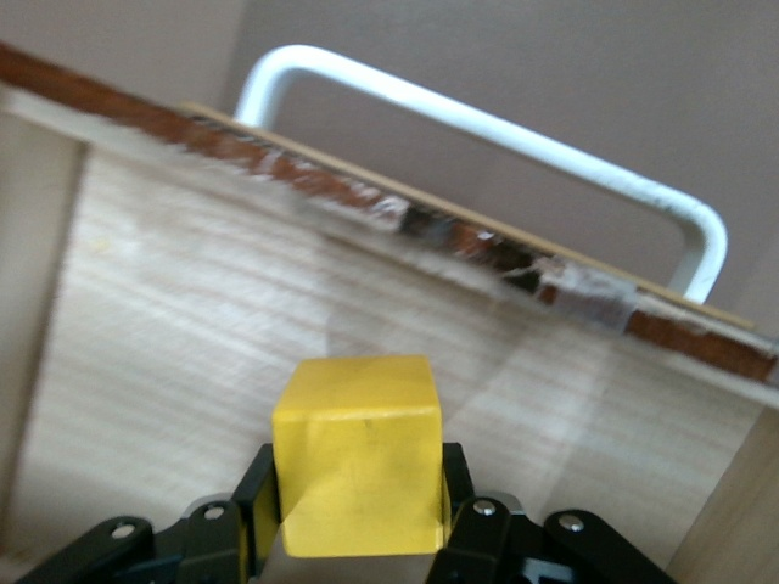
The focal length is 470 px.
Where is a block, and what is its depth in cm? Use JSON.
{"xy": [357, 453], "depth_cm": 13.7}
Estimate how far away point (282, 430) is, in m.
0.137
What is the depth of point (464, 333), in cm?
19.4
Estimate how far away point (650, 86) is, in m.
0.274
